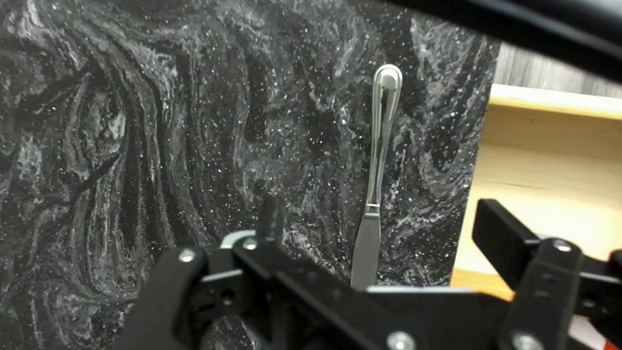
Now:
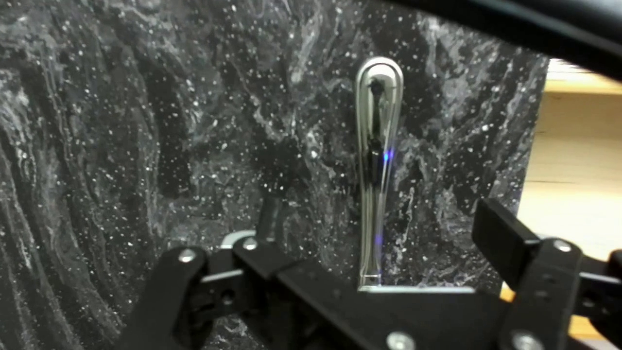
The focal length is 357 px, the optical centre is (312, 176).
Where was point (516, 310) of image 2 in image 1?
on the gripper
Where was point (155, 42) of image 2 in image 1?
[258, 46]
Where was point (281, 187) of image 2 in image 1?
[320, 141]
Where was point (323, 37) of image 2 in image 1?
[356, 51]
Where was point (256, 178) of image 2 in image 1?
[306, 134]
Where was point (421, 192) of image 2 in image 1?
[410, 153]
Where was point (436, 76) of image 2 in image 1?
[423, 79]
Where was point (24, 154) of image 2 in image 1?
[167, 106]
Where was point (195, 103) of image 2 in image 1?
[275, 83]
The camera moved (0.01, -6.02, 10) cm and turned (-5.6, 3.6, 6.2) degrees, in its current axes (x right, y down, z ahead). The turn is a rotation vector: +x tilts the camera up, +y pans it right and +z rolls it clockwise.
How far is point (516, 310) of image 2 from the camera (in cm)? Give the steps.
Same point in image 1: it moves with the camera, so can't triangulate
Estimated depth ≈ 7.8 cm
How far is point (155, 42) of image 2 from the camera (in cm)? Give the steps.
Same point in image 1: (258, 46)
Lens distortion: small
Corrected for the turn = (258, 46) rotated by (5.6, -3.6, -6.2) degrees = (216, 11)
Shift in x = 216 - 155 = 61 px
Pixels from centre = 216 - 312 = -96 px
Depth = (focal length · move right - pixels from centre · move ahead) / shift = (357 · 0.01 - (-96) · 10) / 61 = (3.57 - (-960)) / 61 = 963.57 / 61 = 15.8 cm
